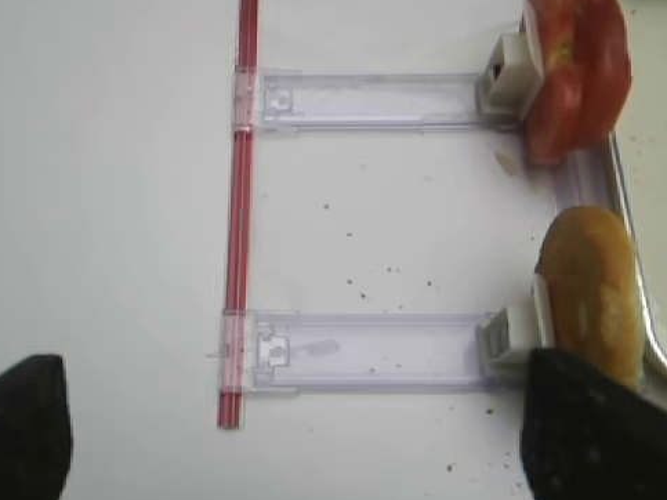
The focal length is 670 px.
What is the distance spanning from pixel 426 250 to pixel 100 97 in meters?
0.196

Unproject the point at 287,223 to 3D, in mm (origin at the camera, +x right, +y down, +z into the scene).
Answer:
(-23, -14, 345)

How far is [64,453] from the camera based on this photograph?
0.351ft

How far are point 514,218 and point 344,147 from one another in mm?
95

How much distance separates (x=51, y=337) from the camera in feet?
1.045

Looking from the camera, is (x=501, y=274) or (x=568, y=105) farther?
(x=501, y=274)

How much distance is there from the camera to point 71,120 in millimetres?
361

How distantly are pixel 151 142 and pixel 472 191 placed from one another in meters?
0.172

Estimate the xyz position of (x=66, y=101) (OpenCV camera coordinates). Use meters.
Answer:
(-0.147, -0.082, 0.365)

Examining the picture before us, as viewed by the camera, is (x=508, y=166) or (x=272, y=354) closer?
(x=272, y=354)

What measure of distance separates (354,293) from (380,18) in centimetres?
16.6

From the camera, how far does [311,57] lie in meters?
0.381

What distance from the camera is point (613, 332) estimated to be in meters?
0.238

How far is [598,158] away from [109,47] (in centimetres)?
27.1

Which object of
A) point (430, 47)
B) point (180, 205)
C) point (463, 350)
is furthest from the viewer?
point (430, 47)

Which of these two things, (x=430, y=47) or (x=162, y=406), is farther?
(x=430, y=47)

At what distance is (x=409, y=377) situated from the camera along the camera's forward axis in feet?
1.043

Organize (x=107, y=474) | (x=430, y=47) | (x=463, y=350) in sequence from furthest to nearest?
(x=430, y=47) → (x=463, y=350) → (x=107, y=474)

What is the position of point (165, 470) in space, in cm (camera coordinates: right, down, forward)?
(-7.5, 9.8, 29.9)

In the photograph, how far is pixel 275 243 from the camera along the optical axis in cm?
34.0

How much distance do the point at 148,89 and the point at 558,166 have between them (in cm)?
22.4

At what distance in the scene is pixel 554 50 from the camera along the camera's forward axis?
0.322 meters

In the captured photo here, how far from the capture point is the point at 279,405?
311 millimetres
